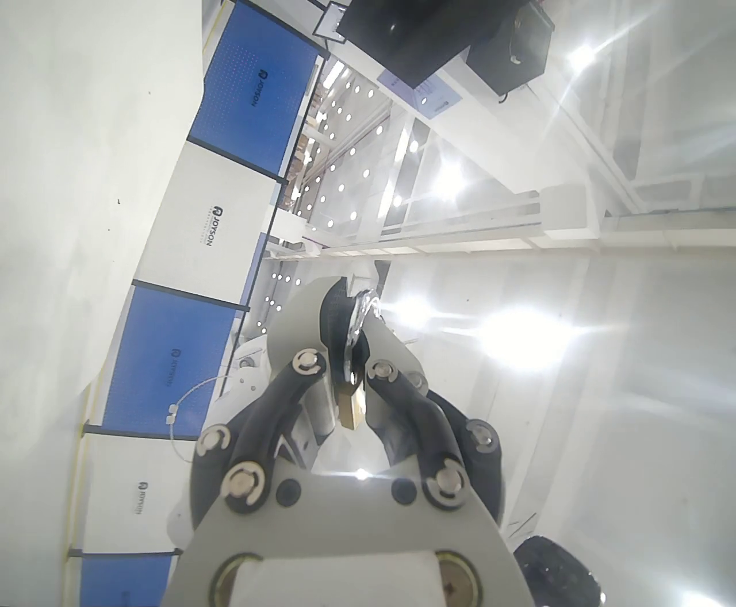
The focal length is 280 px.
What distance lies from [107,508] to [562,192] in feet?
23.104

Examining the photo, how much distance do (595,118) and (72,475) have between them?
24.848 feet

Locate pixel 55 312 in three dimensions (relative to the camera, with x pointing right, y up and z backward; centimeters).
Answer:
(-31.3, -1.0, -26.4)

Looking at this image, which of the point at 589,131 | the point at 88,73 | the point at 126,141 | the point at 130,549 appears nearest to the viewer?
the point at 88,73

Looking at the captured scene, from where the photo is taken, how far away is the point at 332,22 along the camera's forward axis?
6.825 ft

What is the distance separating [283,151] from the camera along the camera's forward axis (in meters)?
2.776

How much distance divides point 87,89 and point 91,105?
0.057 feet

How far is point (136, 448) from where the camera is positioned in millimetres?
2712

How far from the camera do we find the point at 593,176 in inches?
147.31

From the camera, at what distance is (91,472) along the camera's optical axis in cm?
258.8

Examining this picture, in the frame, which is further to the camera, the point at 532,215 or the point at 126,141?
the point at 532,215

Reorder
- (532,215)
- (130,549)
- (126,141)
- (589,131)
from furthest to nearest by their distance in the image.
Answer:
(532,215)
(589,131)
(130,549)
(126,141)

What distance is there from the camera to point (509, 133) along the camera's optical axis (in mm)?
3251

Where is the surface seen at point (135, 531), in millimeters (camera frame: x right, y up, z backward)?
(-2468, -2545, -2802)

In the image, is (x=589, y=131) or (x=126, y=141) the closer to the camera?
(x=126, y=141)

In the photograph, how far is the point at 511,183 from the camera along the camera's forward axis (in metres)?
4.166

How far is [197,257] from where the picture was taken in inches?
104.67

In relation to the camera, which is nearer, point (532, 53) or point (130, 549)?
point (532, 53)

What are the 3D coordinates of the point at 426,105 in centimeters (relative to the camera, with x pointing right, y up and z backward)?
(84.0, 239.1, -322.7)

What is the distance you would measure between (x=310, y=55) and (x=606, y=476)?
6181 mm

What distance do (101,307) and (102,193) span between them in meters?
0.217

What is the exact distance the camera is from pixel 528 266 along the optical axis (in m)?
4.976

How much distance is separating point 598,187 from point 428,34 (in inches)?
142.50
